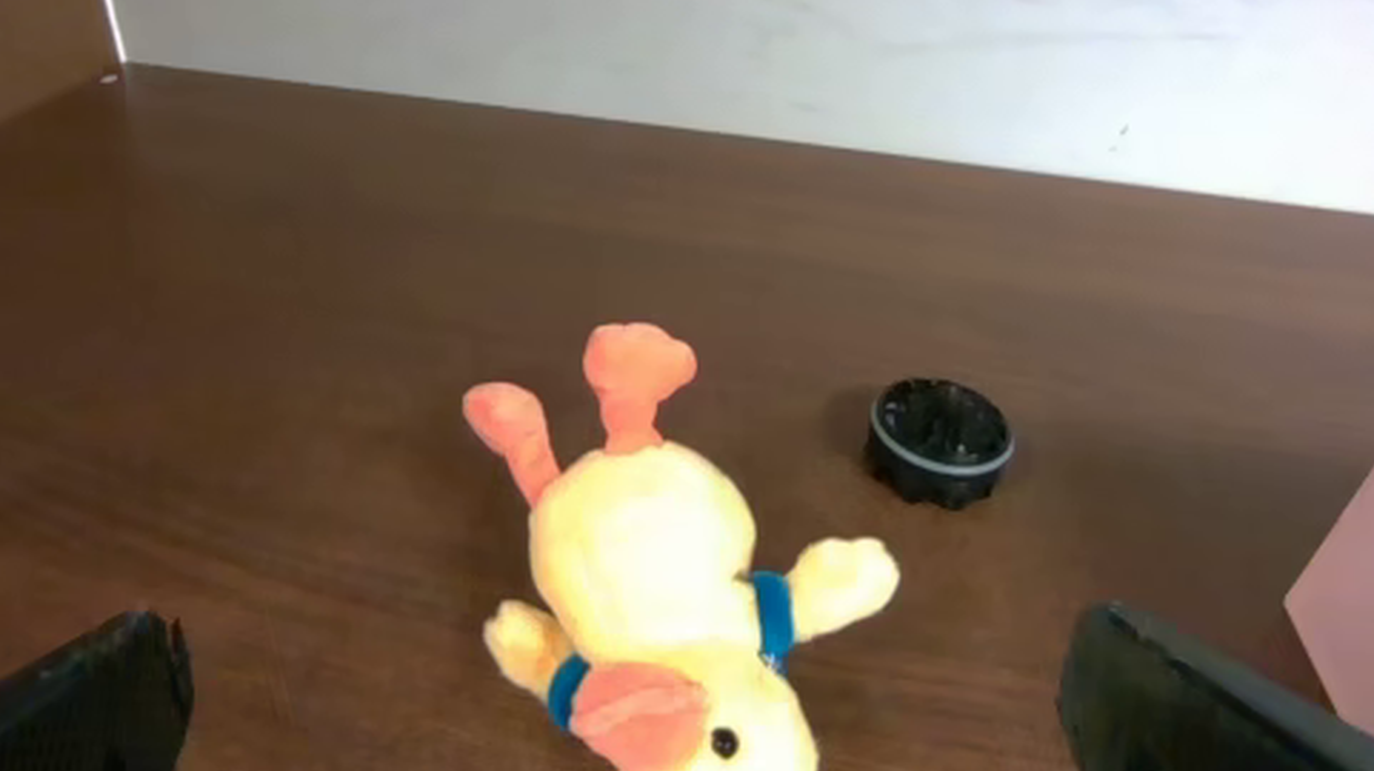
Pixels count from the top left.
Determine the physical width of the small round black cap.
0.054m
What's the 3D distance the small round black cap @ (944, 438) to the yellow plush duck @ (658, 626)?
0.164m
In terms of depth, which comes first from the camera: the yellow plush duck or the small round black cap?
the yellow plush duck
